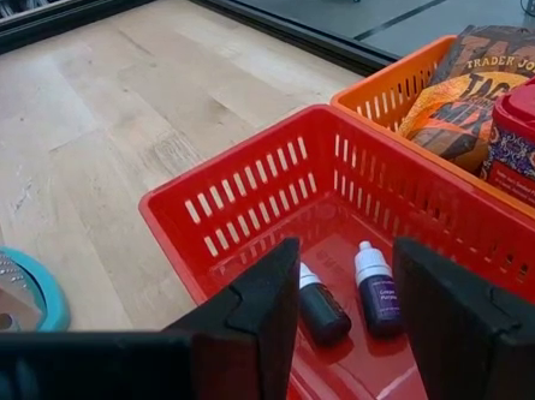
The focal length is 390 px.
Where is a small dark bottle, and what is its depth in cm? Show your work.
Pixel: (375, 285)
Opposite edges: (366, 242), (387, 337)
Size in pixels = sqrt((387 - 366)^2 + (337 - 242)^2) = 97 px
Real size: about 4.7 cm
Distance = focal length * real size / size in pixels = 390 * 4.7 / 97 = 18.9 cm
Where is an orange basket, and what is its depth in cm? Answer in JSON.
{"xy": [379, 99], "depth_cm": 23.8}
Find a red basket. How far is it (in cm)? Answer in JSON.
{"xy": [320, 183], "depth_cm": 23.5}
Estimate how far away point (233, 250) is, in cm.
21.4
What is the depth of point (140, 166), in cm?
29.4
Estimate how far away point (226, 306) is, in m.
0.065
